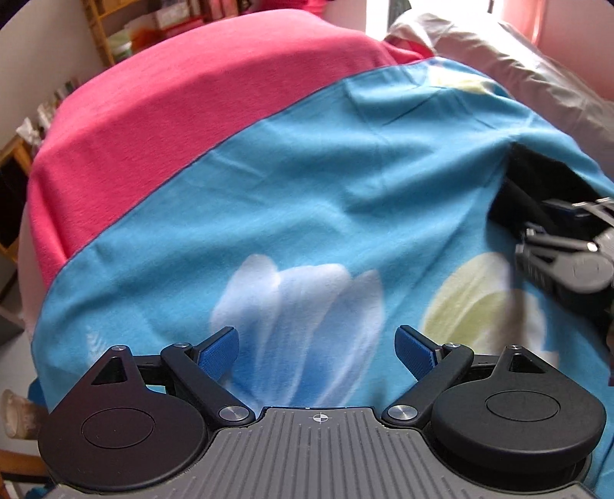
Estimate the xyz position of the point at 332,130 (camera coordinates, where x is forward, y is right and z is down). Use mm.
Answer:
(252, 14, -122)

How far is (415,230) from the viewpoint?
0.707 ft

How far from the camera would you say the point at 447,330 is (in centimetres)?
17.6

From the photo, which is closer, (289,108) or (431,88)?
(289,108)

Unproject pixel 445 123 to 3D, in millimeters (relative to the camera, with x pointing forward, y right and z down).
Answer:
(282, 149, -157)

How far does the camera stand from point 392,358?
6.53 inches

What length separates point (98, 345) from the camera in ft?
0.478

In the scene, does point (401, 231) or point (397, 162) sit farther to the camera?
point (397, 162)

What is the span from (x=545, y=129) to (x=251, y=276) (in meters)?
0.446

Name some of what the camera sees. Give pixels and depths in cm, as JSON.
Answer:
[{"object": "grey pillow", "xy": [517, 61], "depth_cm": 51.4}, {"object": "pink cover", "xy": [172, 88], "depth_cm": 21.2}, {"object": "blue bedsheet", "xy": [307, 200], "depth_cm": 22.6}, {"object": "pants", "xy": [537, 184], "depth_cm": 23.1}]

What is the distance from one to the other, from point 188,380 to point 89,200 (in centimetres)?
20.3

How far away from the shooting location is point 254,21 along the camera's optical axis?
29.5 centimetres

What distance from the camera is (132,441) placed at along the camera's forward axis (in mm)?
42

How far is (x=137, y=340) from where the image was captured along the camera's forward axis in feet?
0.504

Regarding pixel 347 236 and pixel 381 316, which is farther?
pixel 347 236

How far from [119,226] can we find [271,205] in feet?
0.407

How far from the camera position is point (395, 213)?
0.741 ft
